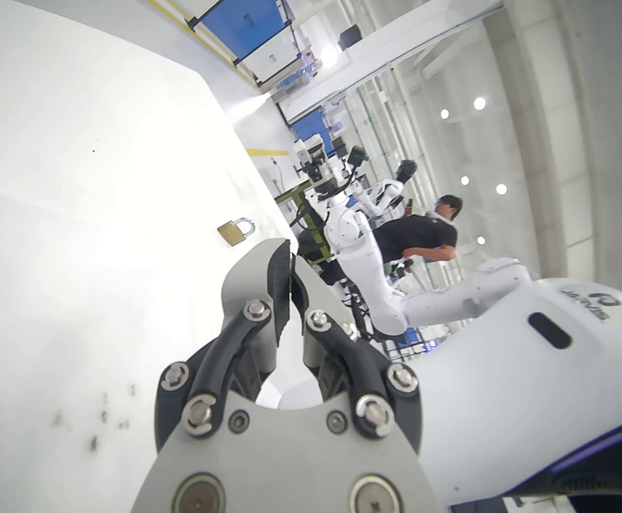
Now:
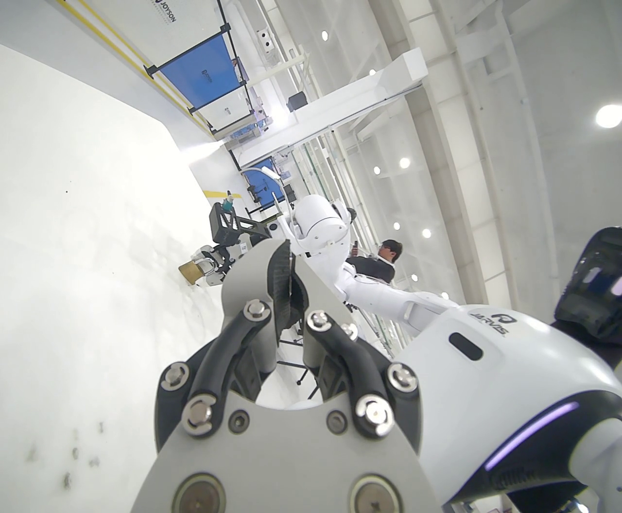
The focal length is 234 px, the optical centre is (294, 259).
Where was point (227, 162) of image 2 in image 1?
[274, 117]
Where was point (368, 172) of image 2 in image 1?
[433, 117]
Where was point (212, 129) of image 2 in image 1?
[257, 81]
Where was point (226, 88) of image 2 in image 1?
[270, 31]
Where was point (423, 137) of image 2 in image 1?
[504, 70]
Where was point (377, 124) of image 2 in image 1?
[447, 56]
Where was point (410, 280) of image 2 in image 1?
[475, 243]
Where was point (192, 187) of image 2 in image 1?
[232, 143]
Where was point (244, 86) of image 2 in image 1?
[289, 27]
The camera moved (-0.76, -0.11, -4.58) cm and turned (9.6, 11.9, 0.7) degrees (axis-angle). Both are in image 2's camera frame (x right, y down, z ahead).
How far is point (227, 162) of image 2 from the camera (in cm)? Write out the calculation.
Same point in image 1: (274, 117)
Lens distortion: small
Corrected for the turn = (274, 117) rotated by (-9.6, -11.9, -0.7) degrees = (226, 162)
Shift in x = 226 - 227 = -1 px, too small to triangulate
Depth by eye ~ 452.0 cm
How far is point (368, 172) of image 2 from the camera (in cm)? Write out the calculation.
Same point in image 1: (433, 117)
Lens distortion: too large to triangulate
Depth by eye ~ 529.2 cm
